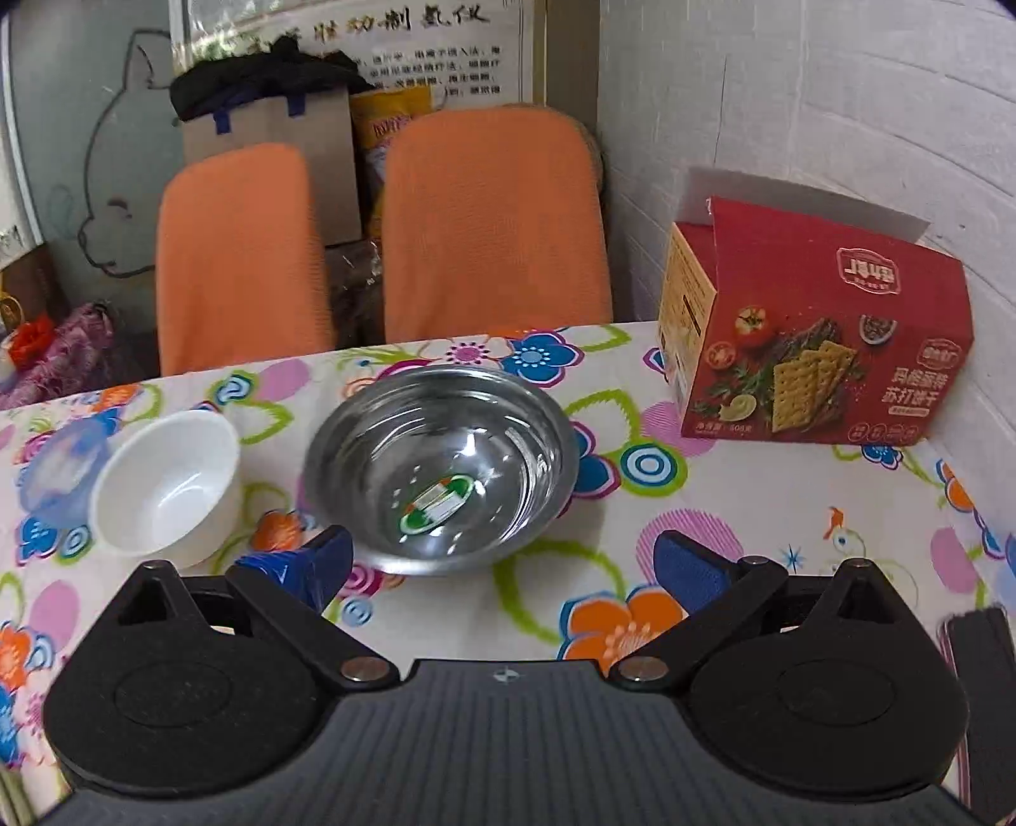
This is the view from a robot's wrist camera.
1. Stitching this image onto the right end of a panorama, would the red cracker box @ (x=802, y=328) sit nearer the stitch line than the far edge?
no
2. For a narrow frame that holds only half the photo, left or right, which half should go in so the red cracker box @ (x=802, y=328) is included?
right
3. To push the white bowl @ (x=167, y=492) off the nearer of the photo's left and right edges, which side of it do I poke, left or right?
right
